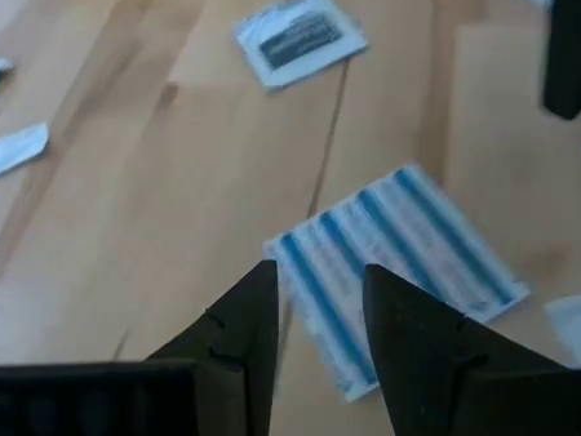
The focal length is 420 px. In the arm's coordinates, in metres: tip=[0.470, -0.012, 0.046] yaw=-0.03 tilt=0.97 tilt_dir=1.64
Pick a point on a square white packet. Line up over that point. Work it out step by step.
Square white packet: at (298, 35)
Spot straight below the gripper: (331, 318)
Offset right in the picture ≈ -0.005 m
Offset up in the picture ≈ 0.135 m
Picture right, in the arm's axes = (cos(yaw), sin(yaw)) = (cos(-0.03), sin(-0.03)) = (1.000, -0.030)
Picture up, in the arm's axes = (-sin(yaw), cos(yaw)) = (0.030, 1.000)
Move = offset right * picture right + offset up * picture up = -0.005 * (1.000, -0.030) + 0.135 * (0.030, 1.000) = (-0.001, 0.135) m
Goal = tip + move = (0.470, -0.012) + (-0.001, 0.135) = (0.469, 0.123) m
Distance to move = sqrt((-0.001)^2 + 0.135^2) = 0.135 m
Already lined up (within 0.02 m)? 0.135 >= 0.02, so no
